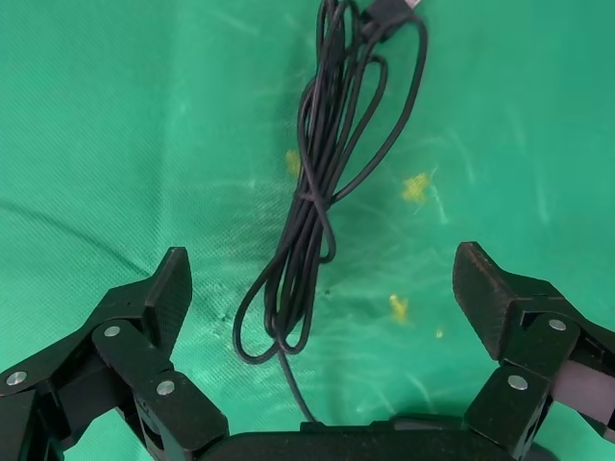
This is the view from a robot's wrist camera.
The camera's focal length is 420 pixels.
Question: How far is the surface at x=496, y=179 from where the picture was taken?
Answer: 0.205 m.

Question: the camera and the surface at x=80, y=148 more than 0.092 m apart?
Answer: Yes.

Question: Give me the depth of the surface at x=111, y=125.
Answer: 0.157 m.

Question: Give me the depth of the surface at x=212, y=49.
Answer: 0.163 m.

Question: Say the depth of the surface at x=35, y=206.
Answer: 0.154 m.

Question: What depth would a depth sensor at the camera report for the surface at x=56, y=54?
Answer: 0.149 m.

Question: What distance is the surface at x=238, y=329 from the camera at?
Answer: 0.178 m.

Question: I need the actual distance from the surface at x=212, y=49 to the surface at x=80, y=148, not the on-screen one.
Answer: 0.064 m.

